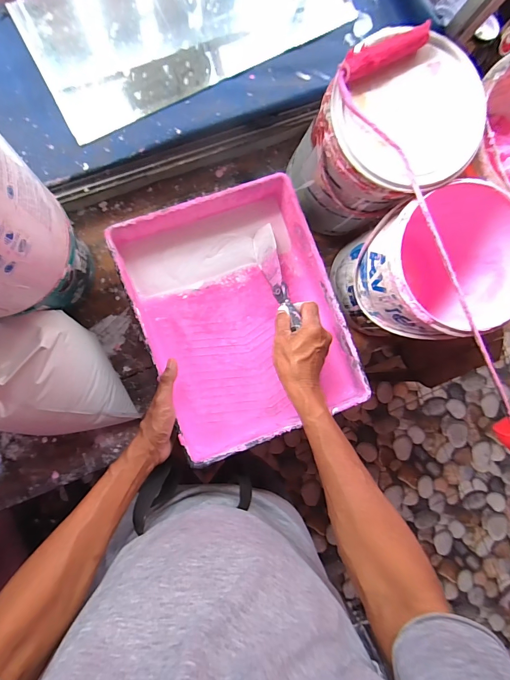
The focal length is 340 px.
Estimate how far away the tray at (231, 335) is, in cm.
51.4
